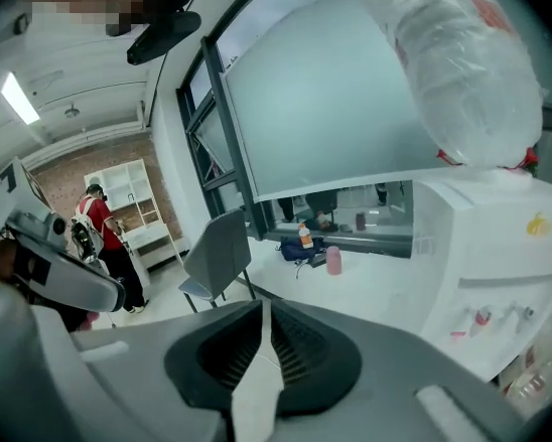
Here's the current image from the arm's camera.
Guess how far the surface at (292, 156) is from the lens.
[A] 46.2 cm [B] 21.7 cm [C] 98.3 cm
C
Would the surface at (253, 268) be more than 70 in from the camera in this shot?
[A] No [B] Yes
A
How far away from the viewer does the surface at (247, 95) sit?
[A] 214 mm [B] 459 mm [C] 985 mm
C
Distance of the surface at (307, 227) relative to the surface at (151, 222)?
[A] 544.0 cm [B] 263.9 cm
B
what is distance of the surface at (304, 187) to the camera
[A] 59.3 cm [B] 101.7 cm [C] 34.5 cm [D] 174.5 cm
B
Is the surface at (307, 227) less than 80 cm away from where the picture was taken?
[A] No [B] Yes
A
